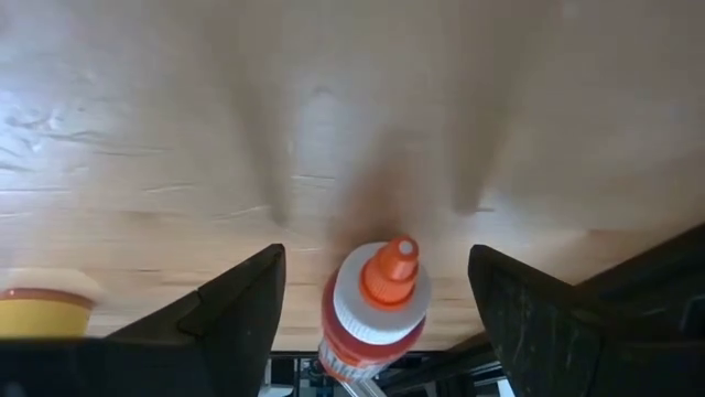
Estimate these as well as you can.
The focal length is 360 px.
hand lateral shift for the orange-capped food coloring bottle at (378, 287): 0.4 centimetres to the left
